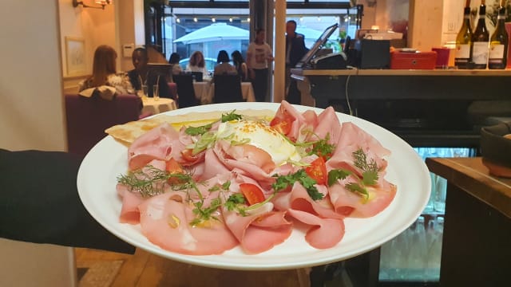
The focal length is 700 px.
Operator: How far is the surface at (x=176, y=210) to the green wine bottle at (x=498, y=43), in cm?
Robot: 233.4
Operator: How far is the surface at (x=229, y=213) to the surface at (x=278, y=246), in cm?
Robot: 9.2
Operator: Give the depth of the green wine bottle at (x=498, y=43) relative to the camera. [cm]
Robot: 302.2
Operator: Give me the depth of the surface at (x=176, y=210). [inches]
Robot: 42.3
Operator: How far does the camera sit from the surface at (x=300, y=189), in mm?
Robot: 1088
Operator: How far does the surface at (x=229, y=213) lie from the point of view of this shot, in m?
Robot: 1.056
